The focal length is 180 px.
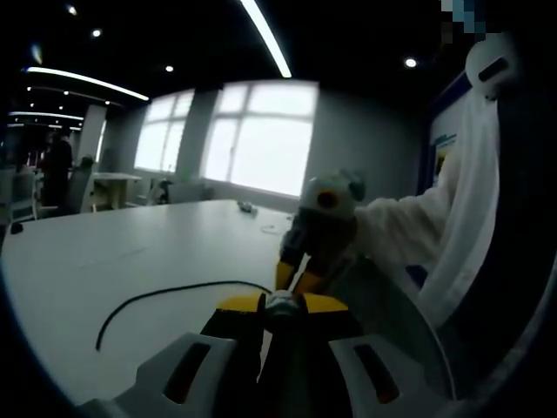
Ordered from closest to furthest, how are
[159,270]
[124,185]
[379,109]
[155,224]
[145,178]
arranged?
1. [159,270]
2. [155,224]
3. [379,109]
4. [124,185]
5. [145,178]

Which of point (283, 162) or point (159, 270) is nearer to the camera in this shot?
point (159, 270)

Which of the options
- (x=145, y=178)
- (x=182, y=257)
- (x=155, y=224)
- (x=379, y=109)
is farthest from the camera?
(x=145, y=178)

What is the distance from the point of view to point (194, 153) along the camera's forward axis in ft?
9.00

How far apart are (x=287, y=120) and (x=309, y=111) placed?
1.105 feet

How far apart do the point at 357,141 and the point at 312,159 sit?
2.153ft

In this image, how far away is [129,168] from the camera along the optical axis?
3.25 m

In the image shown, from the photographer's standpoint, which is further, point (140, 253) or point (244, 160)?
point (244, 160)

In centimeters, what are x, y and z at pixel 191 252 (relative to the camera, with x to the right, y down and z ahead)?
(-34.9, 16.1, 64.9)

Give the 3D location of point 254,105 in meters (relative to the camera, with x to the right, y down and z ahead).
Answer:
(-0.404, -1.593, 2.458)

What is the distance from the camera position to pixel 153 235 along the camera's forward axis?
683 mm

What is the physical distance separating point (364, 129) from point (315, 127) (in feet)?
2.16

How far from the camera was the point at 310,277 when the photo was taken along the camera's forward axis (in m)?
0.19

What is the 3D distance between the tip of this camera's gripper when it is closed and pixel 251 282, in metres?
0.47

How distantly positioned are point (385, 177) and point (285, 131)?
1.47 meters

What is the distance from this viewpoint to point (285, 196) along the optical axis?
2.49 metres

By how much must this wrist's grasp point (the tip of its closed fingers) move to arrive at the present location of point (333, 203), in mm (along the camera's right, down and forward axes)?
(62, -68, 109)

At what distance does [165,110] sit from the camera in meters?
2.85

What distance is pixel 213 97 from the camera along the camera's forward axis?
2553mm

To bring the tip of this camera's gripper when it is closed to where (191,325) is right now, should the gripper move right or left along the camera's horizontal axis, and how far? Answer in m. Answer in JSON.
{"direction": "left", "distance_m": 0.194}

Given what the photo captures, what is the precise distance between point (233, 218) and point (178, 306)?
40.66 inches

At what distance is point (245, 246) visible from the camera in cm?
85.7

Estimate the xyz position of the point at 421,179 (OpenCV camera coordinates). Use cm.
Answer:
(176.6, -39.0, 180.3)

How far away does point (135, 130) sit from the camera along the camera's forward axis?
311.0 centimetres

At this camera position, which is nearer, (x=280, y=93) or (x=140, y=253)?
(x=140, y=253)

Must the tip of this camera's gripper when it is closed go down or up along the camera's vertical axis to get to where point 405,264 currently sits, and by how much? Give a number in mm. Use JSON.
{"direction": "down", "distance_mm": 50}

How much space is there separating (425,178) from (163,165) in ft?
13.96
